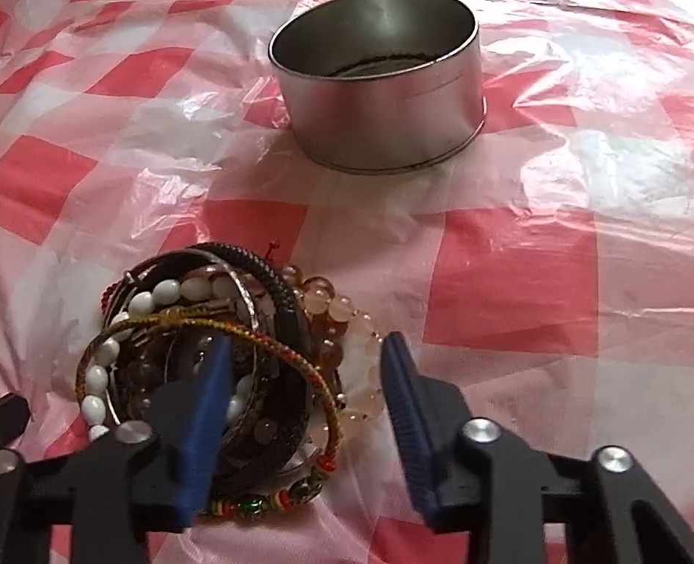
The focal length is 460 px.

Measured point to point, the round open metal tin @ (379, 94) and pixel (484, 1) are 7.4 inches apart.
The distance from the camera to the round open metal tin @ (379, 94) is 6.3 inches.
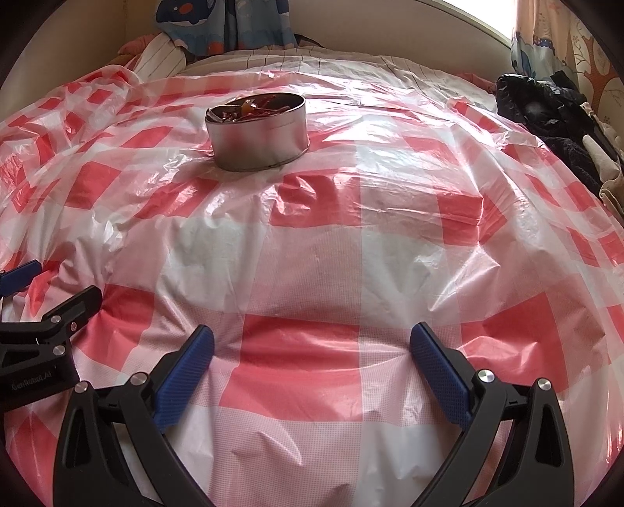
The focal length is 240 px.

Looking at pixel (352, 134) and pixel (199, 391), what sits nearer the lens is pixel (199, 391).
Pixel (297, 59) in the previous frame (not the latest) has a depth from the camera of 8.2 inches.
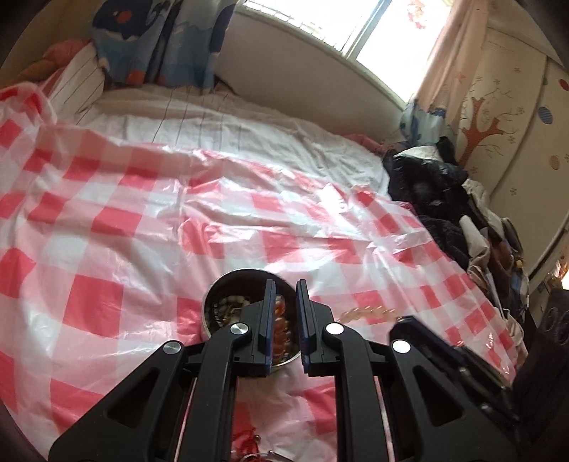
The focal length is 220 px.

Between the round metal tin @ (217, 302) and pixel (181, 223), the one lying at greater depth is pixel (181, 223).
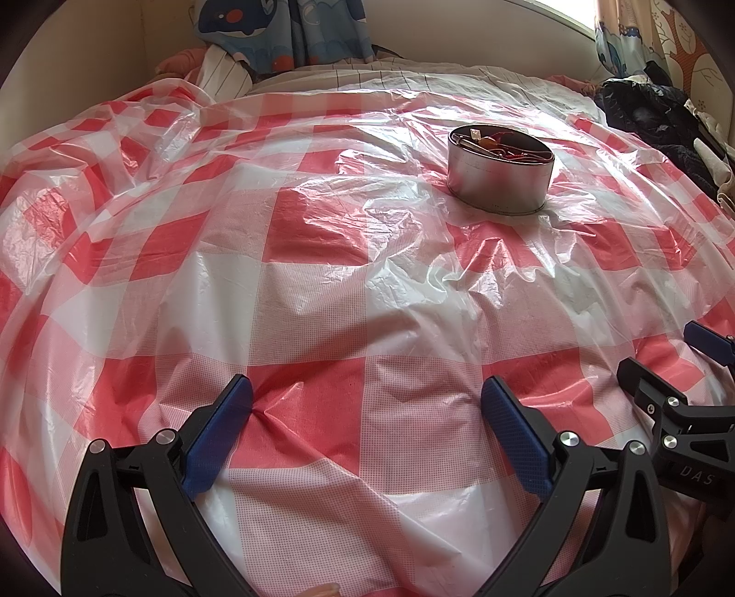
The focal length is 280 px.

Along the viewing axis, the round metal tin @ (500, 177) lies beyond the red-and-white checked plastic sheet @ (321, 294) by 2.2 inches.
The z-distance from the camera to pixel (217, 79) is 17.2 inches.
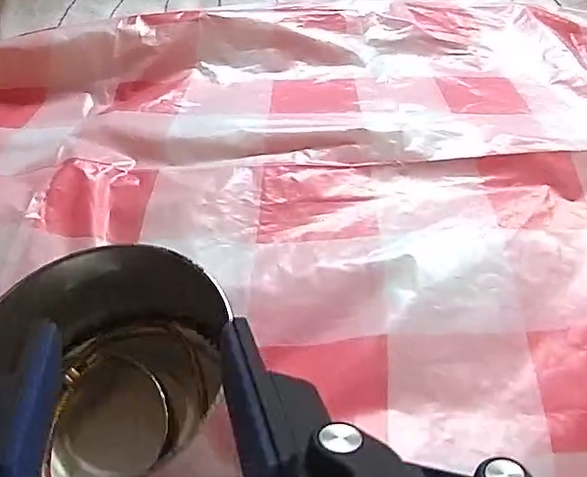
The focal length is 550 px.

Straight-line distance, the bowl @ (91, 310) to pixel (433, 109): 9.2 inches.
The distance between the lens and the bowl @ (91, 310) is 7.8 inches.
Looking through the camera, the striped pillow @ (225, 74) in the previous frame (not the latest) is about 18.2 inches away.
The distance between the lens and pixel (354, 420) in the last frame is 7.3 inches.
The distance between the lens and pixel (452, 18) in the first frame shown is 7.4 inches.
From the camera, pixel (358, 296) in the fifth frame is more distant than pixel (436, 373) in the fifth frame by 1.2 inches.
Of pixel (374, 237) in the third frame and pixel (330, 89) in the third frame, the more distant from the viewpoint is pixel (330, 89) in the third frame.
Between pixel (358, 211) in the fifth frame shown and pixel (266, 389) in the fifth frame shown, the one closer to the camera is pixel (266, 389) in the fifth frame shown.
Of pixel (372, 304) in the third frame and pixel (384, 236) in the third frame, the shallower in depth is pixel (372, 304) in the third frame.
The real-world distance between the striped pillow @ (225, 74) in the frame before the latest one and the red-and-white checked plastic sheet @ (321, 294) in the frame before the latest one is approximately 28.1 inches.
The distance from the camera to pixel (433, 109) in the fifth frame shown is 12.8 inches.
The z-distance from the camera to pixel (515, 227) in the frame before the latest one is 7.3 inches.
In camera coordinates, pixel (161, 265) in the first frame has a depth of 5.6 inches.
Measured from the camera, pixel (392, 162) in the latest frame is 11.2 inches away.
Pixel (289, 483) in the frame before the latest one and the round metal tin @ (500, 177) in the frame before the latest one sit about 9.0 inches from each other.
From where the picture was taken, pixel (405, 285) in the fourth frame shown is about 5.3 inches away.
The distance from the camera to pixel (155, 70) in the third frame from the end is 19.2 inches.
